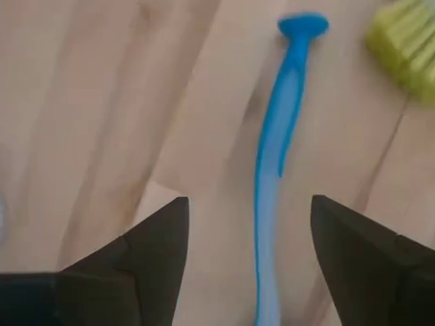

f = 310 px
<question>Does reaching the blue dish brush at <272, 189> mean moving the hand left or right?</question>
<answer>right</answer>
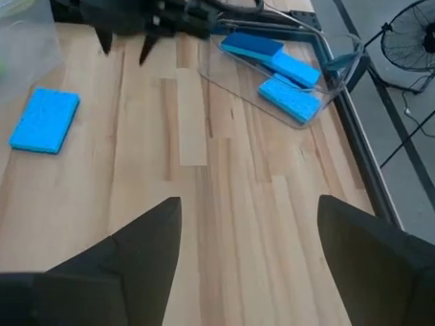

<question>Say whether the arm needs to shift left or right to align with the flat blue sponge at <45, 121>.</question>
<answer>left</answer>
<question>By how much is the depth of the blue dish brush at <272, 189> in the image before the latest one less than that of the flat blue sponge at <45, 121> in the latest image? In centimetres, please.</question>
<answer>25.6</answer>
